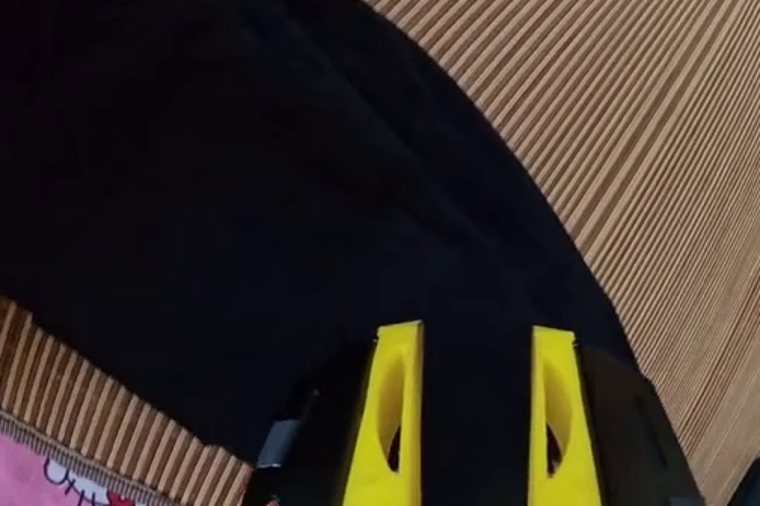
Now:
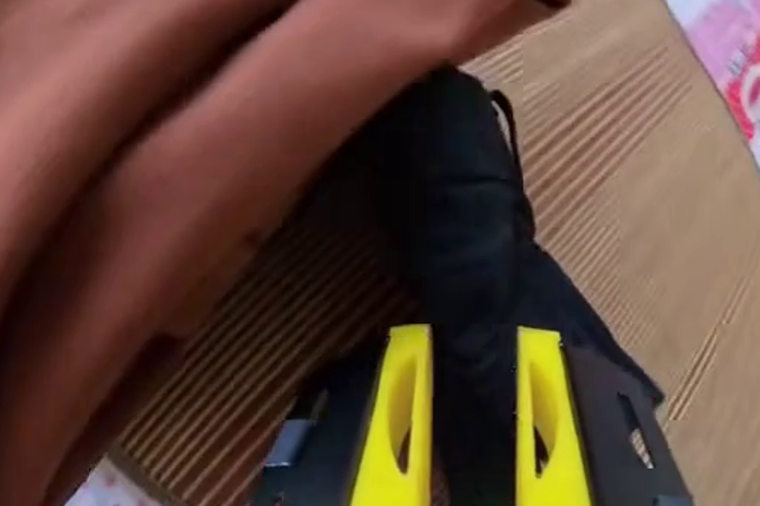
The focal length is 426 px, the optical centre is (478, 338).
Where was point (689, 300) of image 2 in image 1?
out of view
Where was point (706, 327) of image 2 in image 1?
[684, 34]
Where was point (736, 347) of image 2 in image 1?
[732, 77]
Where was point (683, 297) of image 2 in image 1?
out of view
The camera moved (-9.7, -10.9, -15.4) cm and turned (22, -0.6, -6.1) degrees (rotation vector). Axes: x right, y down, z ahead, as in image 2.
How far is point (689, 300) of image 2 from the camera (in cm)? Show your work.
Same point in image 1: out of view, so can't triangulate
Estimated depth ~ 51.5 cm
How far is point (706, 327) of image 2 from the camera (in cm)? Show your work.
Same point in image 1: (684, 34)
Lens distortion: too large to triangulate
Estimated depth ~ 53.6 cm
